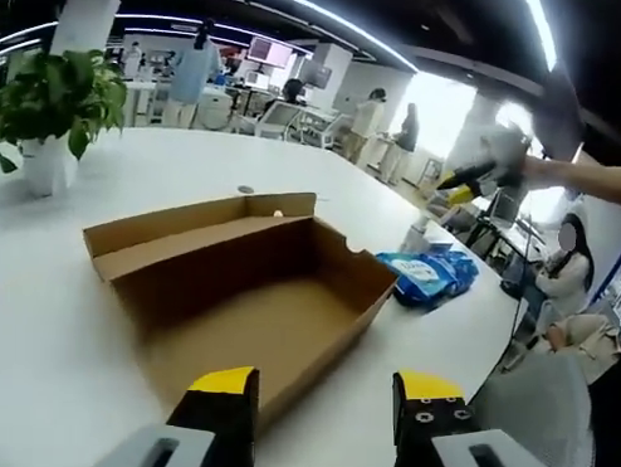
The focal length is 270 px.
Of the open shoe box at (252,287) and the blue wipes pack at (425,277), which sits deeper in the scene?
the blue wipes pack
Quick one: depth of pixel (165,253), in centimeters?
24.0 centimeters
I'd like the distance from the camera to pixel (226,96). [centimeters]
260.3 centimeters
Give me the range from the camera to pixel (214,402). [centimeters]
7.4 centimeters
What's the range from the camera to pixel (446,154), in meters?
4.124 meters
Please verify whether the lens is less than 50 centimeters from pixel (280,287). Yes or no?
yes
